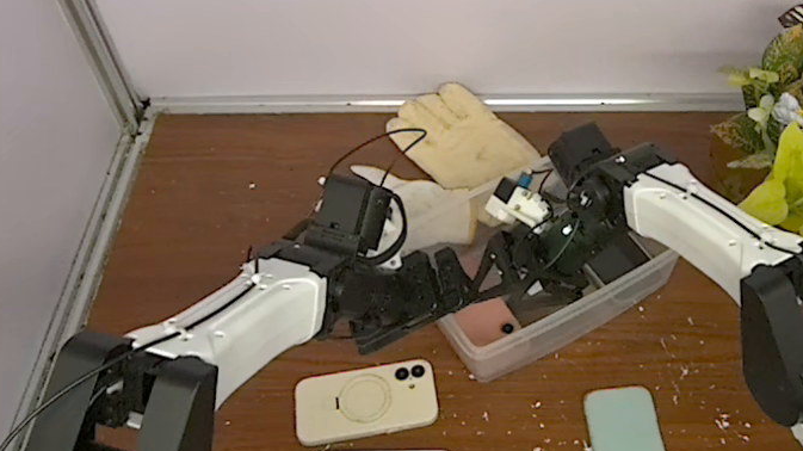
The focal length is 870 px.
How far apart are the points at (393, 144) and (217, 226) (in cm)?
25.5
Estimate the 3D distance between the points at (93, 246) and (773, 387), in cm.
89.3
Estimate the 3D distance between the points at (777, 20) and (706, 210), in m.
0.381
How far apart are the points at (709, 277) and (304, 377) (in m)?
0.473
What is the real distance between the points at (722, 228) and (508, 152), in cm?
49.0
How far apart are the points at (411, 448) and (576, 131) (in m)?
0.383
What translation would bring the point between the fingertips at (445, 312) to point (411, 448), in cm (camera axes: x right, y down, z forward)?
-3.7, 14.4, -1.4
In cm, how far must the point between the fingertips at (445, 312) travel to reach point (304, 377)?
17.5
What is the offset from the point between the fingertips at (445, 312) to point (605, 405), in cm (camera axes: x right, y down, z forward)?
17.5, 10.2, -0.1
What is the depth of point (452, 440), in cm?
92.3
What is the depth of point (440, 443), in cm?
91.9
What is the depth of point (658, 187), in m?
0.775
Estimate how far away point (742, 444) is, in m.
0.918
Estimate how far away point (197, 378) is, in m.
0.492
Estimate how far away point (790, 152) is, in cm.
83.1
